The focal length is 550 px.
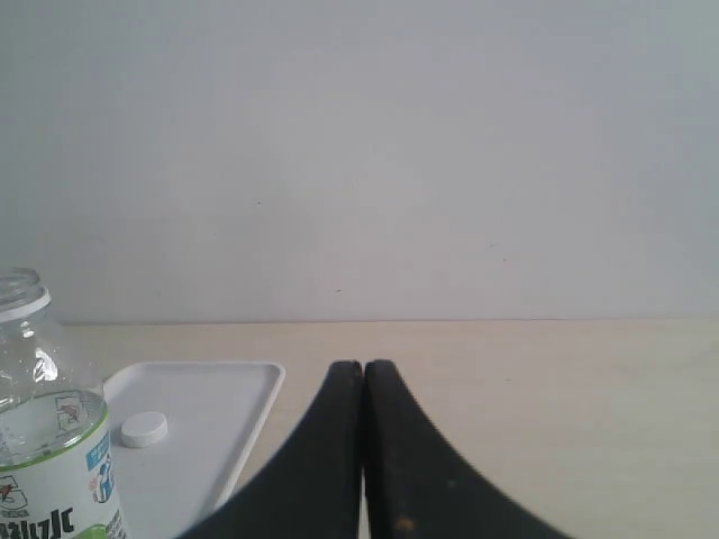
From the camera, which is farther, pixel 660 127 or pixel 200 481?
pixel 660 127

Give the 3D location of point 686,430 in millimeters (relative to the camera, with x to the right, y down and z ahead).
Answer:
(292, 163, 496)

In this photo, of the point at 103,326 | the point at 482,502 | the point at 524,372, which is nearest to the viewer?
the point at 482,502

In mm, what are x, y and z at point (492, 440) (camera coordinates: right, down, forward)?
(120, 172, 496)

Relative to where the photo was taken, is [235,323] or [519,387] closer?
[519,387]

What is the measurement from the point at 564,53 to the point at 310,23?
0.278 m

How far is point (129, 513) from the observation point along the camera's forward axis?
0.435 metres

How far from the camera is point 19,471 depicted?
278 millimetres

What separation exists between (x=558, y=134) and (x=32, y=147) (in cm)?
63.8

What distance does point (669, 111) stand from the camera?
0.618m

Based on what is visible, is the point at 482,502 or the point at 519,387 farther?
the point at 519,387

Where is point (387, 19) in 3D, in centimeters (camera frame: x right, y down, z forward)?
(3.2, -24.8, 60.5)

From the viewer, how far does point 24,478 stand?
280mm

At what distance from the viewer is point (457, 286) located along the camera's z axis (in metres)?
0.716

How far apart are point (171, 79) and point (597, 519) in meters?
0.605

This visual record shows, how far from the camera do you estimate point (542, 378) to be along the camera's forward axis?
587mm

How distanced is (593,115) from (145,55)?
513 mm

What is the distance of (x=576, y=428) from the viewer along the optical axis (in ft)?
1.663

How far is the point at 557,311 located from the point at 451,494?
697 mm

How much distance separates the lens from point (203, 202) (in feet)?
2.307

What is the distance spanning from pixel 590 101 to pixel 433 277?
0.275 meters

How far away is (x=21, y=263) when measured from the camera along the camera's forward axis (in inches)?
29.89

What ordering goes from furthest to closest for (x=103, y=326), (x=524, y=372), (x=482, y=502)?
(x=103, y=326) → (x=524, y=372) → (x=482, y=502)
